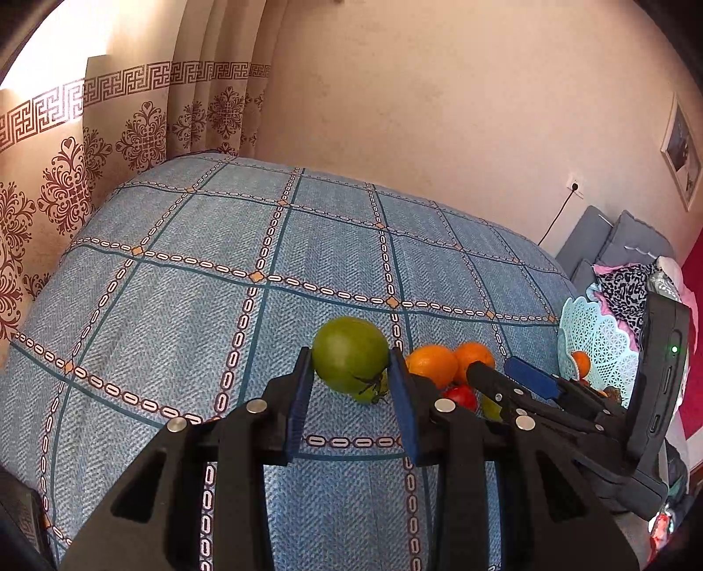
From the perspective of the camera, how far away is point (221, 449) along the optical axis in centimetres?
5.6

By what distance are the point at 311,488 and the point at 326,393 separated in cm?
6.8

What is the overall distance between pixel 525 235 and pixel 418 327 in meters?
1.375

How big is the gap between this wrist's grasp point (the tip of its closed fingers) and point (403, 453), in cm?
9.4

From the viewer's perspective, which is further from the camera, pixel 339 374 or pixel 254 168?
pixel 254 168

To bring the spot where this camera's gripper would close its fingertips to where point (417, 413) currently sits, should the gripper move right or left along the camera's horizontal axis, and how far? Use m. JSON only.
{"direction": "right", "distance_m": 0.022}

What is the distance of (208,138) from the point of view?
1.955ft

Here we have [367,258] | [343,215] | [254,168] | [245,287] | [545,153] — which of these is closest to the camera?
[245,287]

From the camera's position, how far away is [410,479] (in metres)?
0.146

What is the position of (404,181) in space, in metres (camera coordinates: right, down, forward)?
(0.242, -0.461, 1.087)

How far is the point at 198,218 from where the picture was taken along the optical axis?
0.260 m

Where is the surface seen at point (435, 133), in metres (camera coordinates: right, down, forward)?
(0.354, -0.631, 0.929)

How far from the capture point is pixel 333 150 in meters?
0.999

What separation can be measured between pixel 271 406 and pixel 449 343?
0.208 meters

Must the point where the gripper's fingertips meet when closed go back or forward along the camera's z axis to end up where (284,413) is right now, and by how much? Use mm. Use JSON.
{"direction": "back", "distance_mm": 56}

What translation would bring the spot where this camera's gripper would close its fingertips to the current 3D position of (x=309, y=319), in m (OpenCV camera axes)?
(-0.031, -0.009, 0.088)

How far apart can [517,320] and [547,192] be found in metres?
1.223

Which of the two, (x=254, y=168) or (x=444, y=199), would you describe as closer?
(x=254, y=168)

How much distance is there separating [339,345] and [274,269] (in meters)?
0.152

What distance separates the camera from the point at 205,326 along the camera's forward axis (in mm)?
182

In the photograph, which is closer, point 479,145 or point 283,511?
point 283,511

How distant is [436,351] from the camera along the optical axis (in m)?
0.193

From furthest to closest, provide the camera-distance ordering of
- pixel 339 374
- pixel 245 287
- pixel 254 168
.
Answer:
pixel 254 168, pixel 245 287, pixel 339 374

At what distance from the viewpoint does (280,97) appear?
0.835 meters

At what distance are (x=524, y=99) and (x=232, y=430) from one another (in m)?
1.354

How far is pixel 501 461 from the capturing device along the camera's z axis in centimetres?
6.0

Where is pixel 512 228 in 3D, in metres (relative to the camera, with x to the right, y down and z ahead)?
(0.863, -0.315, 1.210)
